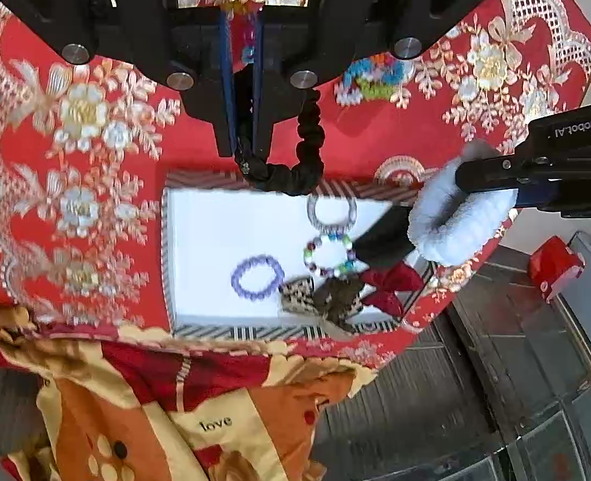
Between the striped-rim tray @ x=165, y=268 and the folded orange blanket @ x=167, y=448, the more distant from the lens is the folded orange blanket.
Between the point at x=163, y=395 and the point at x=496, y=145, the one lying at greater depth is the point at x=163, y=395.
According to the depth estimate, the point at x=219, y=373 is 505 mm from the camera.
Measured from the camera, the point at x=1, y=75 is 183 mm away.
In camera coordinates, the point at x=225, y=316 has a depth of 445 mm.
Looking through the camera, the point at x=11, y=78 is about 189 mm away.
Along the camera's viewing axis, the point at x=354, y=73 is 256 mm out.
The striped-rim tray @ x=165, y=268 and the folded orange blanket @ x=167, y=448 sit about 358 mm from each other.
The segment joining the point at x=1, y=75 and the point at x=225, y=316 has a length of 397 mm.
